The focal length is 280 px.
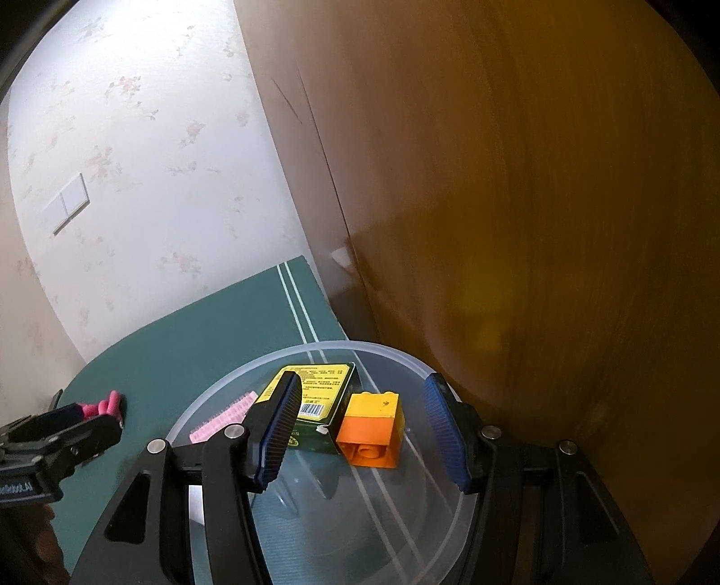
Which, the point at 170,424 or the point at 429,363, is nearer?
the point at 429,363

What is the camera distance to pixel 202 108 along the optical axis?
42.5cm

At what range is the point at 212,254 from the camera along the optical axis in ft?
1.925

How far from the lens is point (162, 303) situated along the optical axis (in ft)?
1.905

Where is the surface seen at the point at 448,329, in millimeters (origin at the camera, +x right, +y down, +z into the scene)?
(48, 12, 143)

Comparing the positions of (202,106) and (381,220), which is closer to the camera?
(381,220)

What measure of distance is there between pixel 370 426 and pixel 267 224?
0.572 meters

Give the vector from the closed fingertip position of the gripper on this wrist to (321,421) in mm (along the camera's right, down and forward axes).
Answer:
(-24, 33, 26)

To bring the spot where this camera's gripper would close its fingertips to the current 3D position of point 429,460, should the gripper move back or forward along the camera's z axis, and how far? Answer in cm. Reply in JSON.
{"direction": "forward", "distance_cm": 2.0}

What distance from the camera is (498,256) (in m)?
0.084

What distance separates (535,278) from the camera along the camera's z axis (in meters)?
0.071

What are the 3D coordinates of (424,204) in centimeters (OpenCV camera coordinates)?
(2.8, -4.4, 11.3)

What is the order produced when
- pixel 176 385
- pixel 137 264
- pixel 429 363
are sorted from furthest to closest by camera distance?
pixel 137 264
pixel 176 385
pixel 429 363

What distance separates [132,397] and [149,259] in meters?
0.404

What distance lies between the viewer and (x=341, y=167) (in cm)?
18.9

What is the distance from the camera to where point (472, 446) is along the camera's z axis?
2.72 inches

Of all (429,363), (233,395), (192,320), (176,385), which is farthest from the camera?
(192,320)

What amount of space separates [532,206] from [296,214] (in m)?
0.623

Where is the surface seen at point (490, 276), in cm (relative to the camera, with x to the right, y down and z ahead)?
(4.8, -1.1, 9.2)

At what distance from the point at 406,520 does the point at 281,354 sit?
16.5 cm

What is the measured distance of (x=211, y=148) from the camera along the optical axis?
0.480m

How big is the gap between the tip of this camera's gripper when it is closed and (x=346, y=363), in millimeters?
71

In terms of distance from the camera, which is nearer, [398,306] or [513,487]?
[513,487]

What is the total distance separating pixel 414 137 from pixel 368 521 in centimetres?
19.8

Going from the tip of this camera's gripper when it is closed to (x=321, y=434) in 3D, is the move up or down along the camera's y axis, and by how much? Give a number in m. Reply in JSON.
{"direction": "down", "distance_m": 0.041}

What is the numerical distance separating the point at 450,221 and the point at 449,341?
0.234 feet

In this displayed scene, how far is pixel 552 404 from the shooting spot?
0.265 feet
